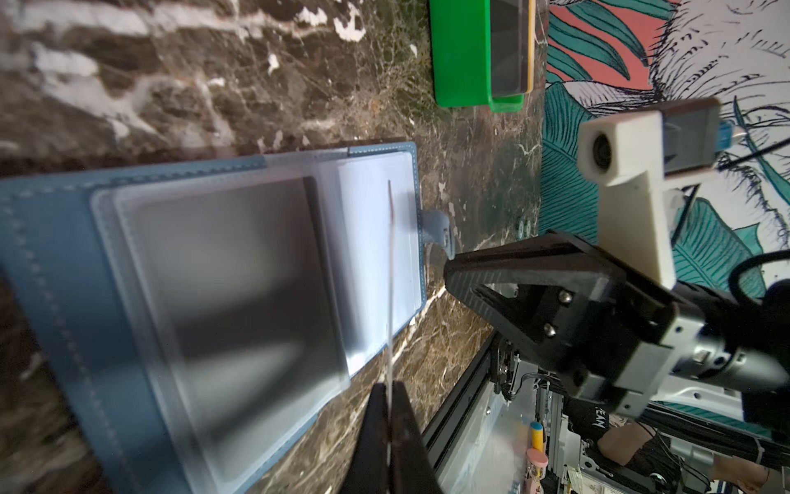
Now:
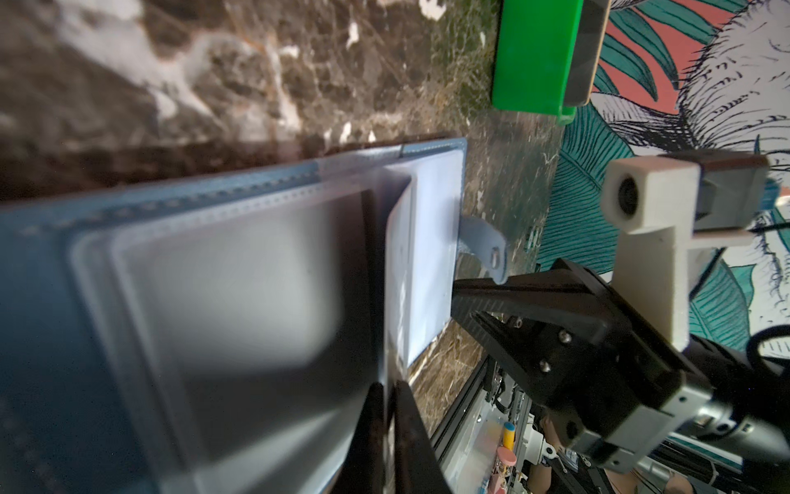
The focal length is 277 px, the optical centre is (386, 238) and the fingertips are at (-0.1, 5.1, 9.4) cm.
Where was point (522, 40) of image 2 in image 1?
[449, 46]
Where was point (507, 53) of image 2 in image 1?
[441, 58]
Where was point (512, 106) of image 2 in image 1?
[455, 103]
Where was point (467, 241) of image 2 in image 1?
[430, 231]
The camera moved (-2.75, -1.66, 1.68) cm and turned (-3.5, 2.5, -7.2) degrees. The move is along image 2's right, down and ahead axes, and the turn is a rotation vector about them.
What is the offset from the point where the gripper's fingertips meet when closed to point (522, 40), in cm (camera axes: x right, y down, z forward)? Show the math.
Match in image 1: (449, 46)
Lens distortion: small
Corrected for the turn = (449, 46) rotated by (3.5, -2.5, 7.2) degrees = (464, 31)
Shift in x = 464 − 522 = -58 px
Pixels from centre = 464 − 386 = 78 px
Depth = (focal length × move right − pixels from centre × move ahead) / shift = (277 × (-2.75) − 78 × 1.68) / (-58) = (-761.75 − 131.04) / (-58) = -892.79 / (-58) = 15.4 cm
Right of the camera ≈ 7.6 cm
Down from the camera ≈ -10.3 cm
Offset = (right, down, depth) − fingertips = (7.6, -10.3, 15.4) − (-0.1, 5.1, 9.4) = (7.7, -15.4, 6.0) cm
Between the fingers? no
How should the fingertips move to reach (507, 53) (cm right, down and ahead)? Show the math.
Match in image 1: (441, 58)
Lens distortion: small
Corrected for the turn = (441, 58) rotated by (3.5, -2.5, 7.2) degrees = (454, 43)
Shift in x = 454 − 507 = -53 px
Pixels from centre = 454 − 386 = 68 px
Depth = (focal length × move right − pixels from centre × move ahead) / shift = (277 × (-2.75) − 68 × 1.68) / (-53) = (-761.75 − 114.24) / (-53) = -875.99 / (-53) = 16.5 cm
Right of the camera ≈ 7.2 cm
Down from the camera ≈ -10.3 cm
Offset = (right, down, depth) − fingertips = (7.2, -10.3, 16.5) − (-0.1, 5.1, 9.4) = (7.3, -15.4, 7.1) cm
Between the fingers? no
